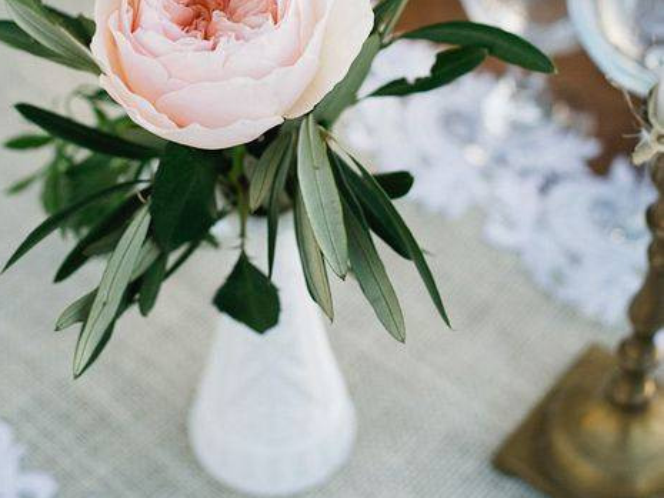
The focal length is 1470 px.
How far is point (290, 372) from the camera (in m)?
0.756
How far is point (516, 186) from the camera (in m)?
0.922
